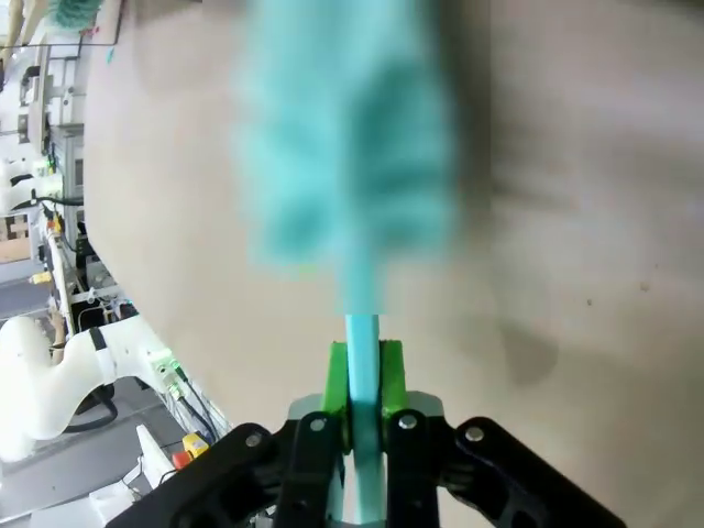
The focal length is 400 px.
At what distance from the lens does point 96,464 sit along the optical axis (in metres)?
2.759

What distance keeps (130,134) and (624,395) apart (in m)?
0.573

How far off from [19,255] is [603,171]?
3.359 metres

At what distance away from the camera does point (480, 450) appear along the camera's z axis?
0.296ft

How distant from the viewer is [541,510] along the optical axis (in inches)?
2.71

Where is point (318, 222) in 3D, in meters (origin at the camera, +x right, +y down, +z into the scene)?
(-0.009, -0.014, 0.110)

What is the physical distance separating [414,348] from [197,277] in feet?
0.820

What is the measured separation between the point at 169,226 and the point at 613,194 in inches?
16.04

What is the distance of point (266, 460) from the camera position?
9.0 cm

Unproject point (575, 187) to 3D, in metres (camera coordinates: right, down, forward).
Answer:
(0.093, -0.035, 0.143)

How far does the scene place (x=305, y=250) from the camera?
116 mm

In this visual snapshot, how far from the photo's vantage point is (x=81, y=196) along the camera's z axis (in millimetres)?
1687

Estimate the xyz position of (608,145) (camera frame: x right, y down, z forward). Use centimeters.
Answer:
(10.3, -5.0, 13.0)

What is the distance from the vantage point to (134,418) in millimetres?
3247

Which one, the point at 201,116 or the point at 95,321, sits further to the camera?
the point at 95,321

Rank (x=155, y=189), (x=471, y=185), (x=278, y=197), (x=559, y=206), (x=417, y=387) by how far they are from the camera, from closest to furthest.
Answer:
(x=278, y=197), (x=559, y=206), (x=471, y=185), (x=417, y=387), (x=155, y=189)

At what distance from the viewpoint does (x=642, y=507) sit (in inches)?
5.31

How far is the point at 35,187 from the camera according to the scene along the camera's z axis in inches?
60.23

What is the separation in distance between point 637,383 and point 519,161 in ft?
0.366

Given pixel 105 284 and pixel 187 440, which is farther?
pixel 105 284

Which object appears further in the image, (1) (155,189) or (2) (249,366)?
(1) (155,189)

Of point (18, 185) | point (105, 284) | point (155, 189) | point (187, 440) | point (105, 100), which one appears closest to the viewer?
point (155, 189)

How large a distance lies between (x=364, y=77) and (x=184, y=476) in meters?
0.114
